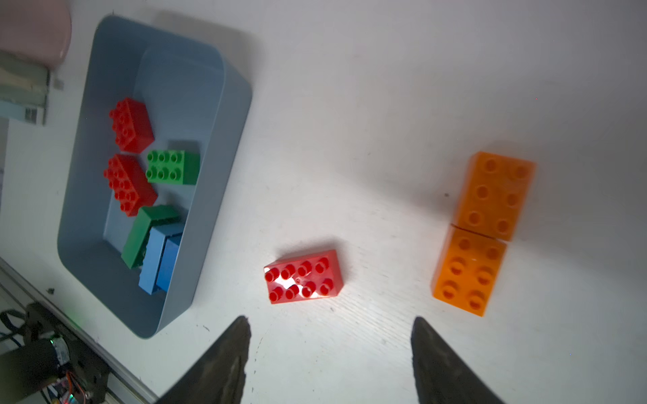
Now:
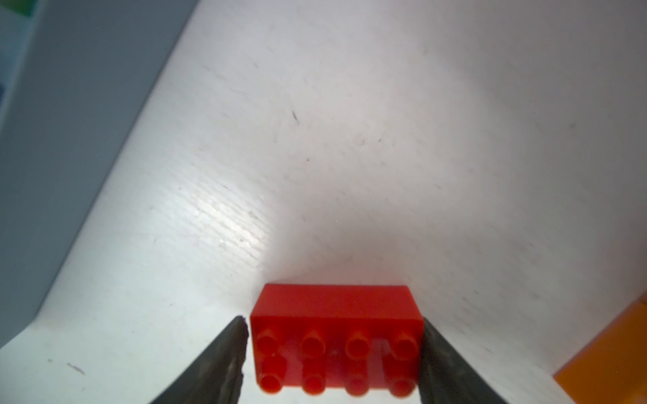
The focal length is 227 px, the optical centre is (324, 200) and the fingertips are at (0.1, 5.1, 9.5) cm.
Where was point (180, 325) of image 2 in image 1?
[242, 293]
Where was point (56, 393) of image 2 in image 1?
[199, 344]
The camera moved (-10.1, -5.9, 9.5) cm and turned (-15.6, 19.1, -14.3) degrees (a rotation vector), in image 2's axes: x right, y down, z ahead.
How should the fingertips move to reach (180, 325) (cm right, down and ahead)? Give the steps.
Same point in image 1: (242, 293)
Lens distortion: small
Corrected for the turn = (242, 293) rotated by (15.6, -19.1, 14.3) degrees = (133, 203)
Shift in y = 203 - 325 = -122 px
Pixels from centre = 203 - 200 = 3 px
Depth = (focal length · move down - pixels from centre · move ahead) / shift = (227 · (-5.9) - 3 · 9.5) / (-122) = (-1339.3 - 28.5) / (-122) = -1367.8 / (-122) = 11.2 cm
Right of the camera ≈ -7.2 cm
Down from the camera ≈ 5.8 cm
From the fingertips = (right, down, depth) - fingertips = (-7.2, 5.8, 11.2) - (0.1, 5.1, 9.5) = (-7.3, 0.7, 1.7) cm
If I closed now, would that point be between the fingertips? no
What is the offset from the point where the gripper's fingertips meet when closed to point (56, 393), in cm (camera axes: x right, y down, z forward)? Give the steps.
Same point in image 1: (199, 344)
Lens distortion: small
Corrected for the turn = (199, 344) rotated by (15.6, -19.1, 14.3) degrees = (66, 249)
Shift in y = 249 - 393 = -144 px
Pixels from centre = 249 - 200 = 49 px
Depth = (focal length · move down - pixels from centre · move ahead) / shift = (227 · (-5.9) - 49 · 9.5) / (-144) = (-1339.3 - 465.5) / (-144) = -1804.8 / (-144) = 12.5 cm
Right of the camera ≈ -14.9 cm
Down from the camera ≈ 9.9 cm
From the fingertips = (right, down, depth) - fingertips = (-14.9, 9.9, 12.5) - (0.1, 5.1, 9.5) = (-15.0, 4.8, 3.0) cm
If I closed now, would that point be between the fingertips? no
